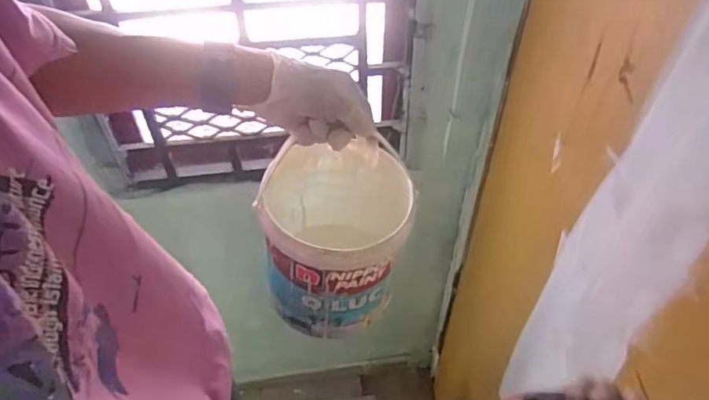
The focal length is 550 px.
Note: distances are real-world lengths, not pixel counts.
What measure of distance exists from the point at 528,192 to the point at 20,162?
3.750 ft

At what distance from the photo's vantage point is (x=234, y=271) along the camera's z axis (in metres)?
1.43

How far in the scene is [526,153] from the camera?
1191mm

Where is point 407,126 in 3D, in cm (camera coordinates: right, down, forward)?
(10.9, -15.1, 114.2)

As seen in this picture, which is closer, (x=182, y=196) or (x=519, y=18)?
(x=519, y=18)

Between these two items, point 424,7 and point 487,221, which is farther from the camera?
point 487,221

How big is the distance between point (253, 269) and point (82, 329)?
116.7 centimetres

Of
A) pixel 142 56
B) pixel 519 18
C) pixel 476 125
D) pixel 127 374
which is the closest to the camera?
pixel 127 374

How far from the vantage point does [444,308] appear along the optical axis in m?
1.56

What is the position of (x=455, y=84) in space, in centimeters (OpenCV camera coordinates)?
(19.6, -22.4, 108.2)

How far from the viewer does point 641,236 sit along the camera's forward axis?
569mm

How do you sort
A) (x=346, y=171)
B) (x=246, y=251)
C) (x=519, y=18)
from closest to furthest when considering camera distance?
(x=346, y=171)
(x=519, y=18)
(x=246, y=251)

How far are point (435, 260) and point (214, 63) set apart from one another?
3.758 feet

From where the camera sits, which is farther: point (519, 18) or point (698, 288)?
point (519, 18)

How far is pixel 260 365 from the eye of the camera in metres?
1.80

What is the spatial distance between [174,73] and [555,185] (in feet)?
3.18

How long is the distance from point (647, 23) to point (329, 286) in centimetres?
43.4

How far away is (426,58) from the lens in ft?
3.42

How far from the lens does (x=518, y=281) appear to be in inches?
55.08

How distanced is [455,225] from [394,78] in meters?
0.50

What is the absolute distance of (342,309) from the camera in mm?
661

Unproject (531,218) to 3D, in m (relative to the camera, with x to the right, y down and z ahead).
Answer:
(0.420, 0.045, 1.304)

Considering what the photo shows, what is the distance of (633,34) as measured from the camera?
0.59m
